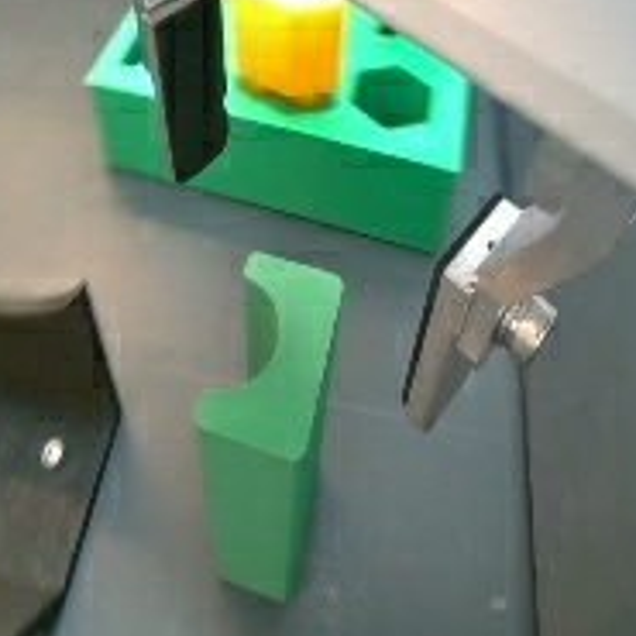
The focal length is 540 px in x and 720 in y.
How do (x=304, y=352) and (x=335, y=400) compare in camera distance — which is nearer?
(x=304, y=352)

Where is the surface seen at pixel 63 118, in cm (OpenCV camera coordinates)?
(-18.8, -11.1, 38.8)

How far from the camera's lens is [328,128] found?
1.042 ft

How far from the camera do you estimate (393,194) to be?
0.327 m

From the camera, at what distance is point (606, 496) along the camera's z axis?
0.771 feet

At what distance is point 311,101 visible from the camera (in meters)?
0.329

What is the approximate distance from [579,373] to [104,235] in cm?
27.7

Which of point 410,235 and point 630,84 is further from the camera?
point 410,235

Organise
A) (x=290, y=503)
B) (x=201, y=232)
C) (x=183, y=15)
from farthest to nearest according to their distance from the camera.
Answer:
1. (x=201, y=232)
2. (x=290, y=503)
3. (x=183, y=15)

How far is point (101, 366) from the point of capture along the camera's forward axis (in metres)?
0.244

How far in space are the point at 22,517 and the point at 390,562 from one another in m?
0.171

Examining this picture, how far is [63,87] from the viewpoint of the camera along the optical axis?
0.406m

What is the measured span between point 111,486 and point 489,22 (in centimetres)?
23.5

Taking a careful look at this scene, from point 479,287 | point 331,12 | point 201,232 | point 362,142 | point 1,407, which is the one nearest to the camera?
point 479,287

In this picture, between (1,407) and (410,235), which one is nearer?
(1,407)

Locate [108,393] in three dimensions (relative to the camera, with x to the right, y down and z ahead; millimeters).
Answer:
(-103, 28, 256)

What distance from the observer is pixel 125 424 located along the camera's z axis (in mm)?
269

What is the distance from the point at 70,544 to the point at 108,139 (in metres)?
0.208

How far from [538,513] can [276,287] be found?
0.154 metres

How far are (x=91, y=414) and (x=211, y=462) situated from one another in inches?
4.80

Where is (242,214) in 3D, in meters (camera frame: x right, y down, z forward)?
(-0.050, -0.050, 0.351)

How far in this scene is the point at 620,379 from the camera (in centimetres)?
25.5

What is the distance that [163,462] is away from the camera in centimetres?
26.0
